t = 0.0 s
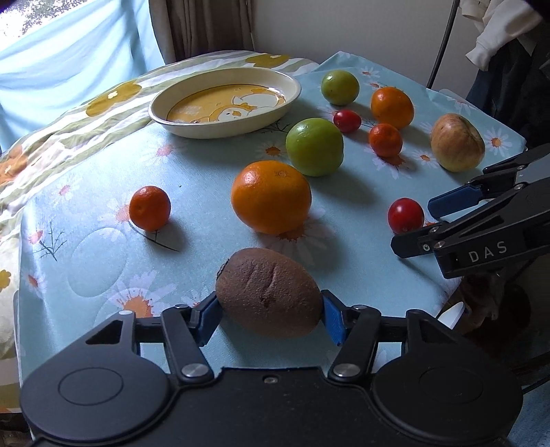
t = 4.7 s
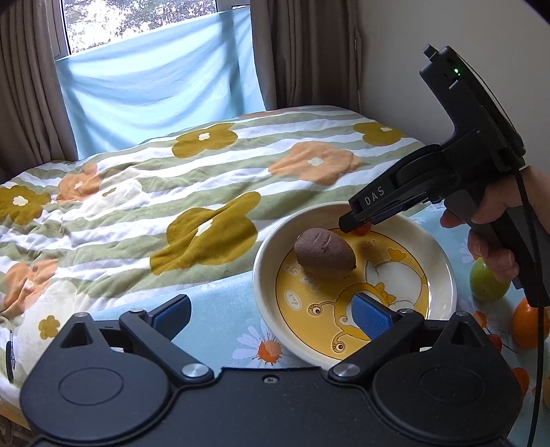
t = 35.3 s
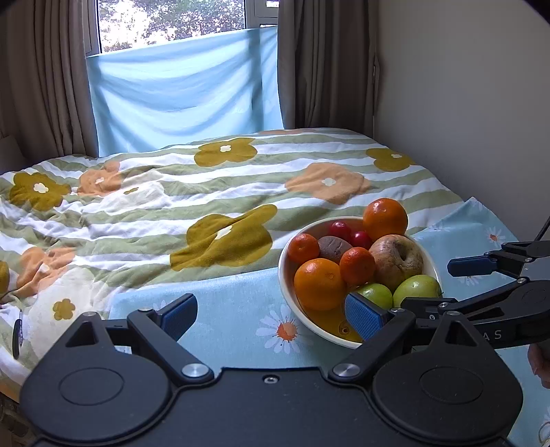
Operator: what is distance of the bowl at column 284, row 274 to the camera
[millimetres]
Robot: The bowl at column 284, row 274 sits about 280 mm away.
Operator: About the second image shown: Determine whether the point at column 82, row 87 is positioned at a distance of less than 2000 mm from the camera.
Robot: yes
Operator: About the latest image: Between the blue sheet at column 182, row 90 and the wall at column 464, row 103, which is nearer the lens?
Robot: Should be the wall.
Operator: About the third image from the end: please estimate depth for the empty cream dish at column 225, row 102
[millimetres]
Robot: It's roughly 322 mm from the lens.
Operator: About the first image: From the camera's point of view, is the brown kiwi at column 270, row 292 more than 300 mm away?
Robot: no
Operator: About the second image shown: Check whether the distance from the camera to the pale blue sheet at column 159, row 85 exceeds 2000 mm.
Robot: no
